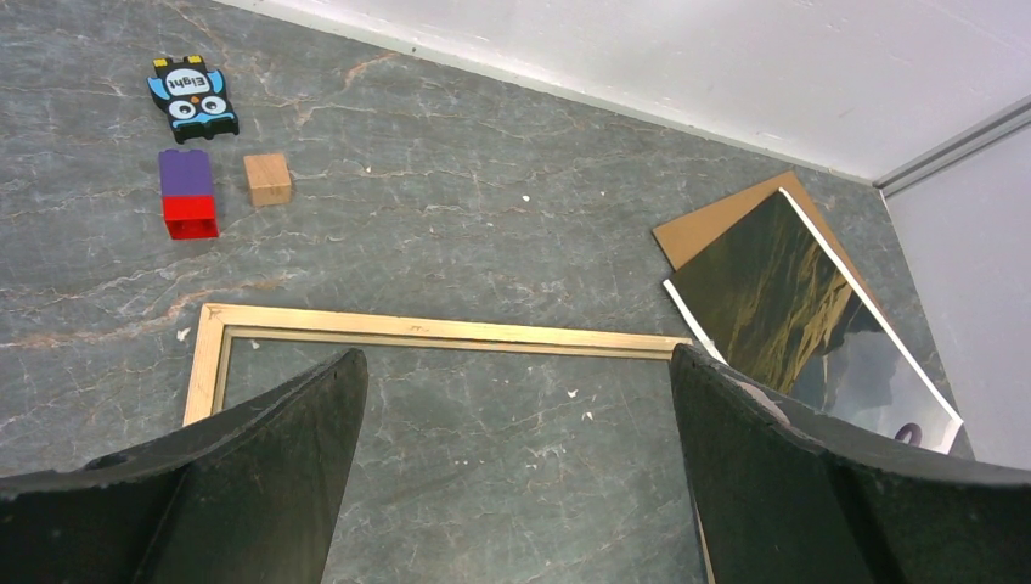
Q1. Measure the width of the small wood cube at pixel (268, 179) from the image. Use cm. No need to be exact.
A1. 3 centimetres

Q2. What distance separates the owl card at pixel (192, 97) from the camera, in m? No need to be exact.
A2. 0.42 metres

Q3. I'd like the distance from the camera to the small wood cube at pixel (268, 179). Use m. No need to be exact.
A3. 0.41 metres

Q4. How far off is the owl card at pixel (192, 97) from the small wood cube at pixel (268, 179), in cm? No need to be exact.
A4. 9 centimetres

